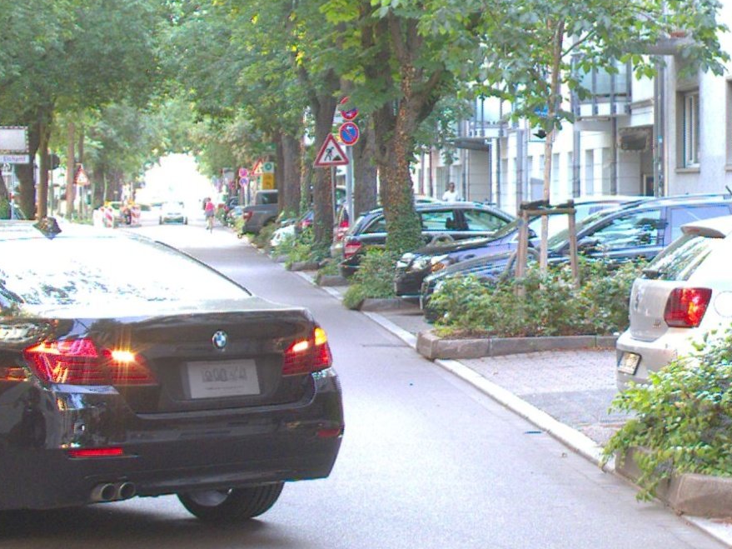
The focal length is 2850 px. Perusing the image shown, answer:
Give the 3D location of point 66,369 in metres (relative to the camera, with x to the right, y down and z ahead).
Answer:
(-1.26, 0.40, 12.11)

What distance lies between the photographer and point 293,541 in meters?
13.1

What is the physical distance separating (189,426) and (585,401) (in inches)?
391

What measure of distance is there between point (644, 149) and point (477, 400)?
37339 mm

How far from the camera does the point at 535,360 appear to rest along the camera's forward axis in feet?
88.9

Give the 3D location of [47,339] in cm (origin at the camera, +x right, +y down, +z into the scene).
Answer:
(-136, 28, 1228)

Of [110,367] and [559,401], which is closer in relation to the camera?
[110,367]

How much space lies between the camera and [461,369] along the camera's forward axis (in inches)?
1045

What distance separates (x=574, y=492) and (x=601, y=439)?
3256 mm

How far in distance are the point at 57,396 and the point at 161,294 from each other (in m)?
1.18

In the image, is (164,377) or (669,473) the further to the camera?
(669,473)

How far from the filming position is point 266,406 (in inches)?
491

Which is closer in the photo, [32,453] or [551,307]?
[32,453]

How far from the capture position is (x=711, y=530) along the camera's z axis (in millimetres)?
13779

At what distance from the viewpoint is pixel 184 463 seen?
12176mm

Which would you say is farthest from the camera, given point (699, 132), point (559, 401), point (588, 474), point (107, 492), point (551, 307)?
point (699, 132)

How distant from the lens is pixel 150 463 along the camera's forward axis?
12.1 metres

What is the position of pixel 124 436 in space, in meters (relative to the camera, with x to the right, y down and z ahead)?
(-1.01, 0.67, 12.03)

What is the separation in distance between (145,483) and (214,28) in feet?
207

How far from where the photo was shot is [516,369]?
85.2 feet

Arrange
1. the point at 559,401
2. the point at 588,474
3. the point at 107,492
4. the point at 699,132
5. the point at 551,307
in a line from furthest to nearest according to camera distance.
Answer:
the point at 699,132 > the point at 551,307 > the point at 559,401 > the point at 588,474 > the point at 107,492

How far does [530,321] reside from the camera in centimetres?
3035

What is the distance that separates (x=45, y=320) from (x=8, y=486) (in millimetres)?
779
